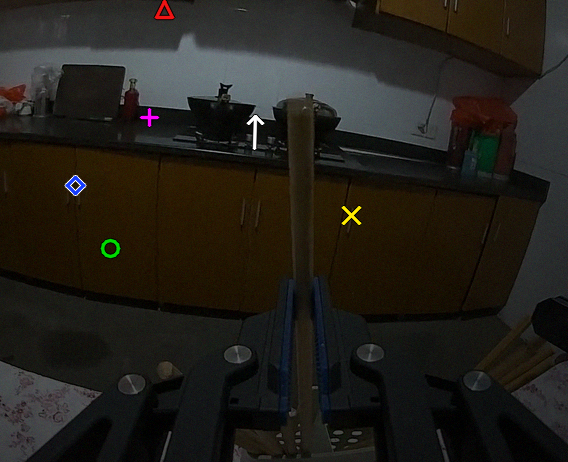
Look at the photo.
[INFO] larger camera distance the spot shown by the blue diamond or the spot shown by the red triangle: The spot shown by the red triangle
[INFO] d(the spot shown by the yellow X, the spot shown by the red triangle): 1.5 m
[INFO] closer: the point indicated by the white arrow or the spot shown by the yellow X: The spot shown by the yellow X
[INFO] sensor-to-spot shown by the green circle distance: 1.4 m
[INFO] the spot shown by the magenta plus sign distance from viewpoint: 1.7 m
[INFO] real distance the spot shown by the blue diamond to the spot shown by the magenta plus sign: 0.6 m
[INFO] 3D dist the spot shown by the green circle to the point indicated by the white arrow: 1.0 m
